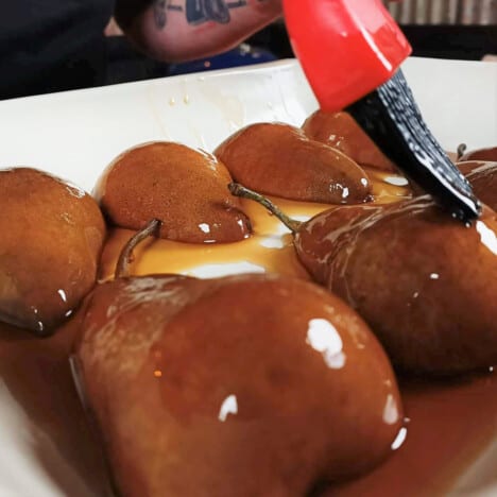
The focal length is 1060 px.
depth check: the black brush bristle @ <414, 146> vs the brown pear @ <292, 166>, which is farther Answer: The brown pear is deeper.
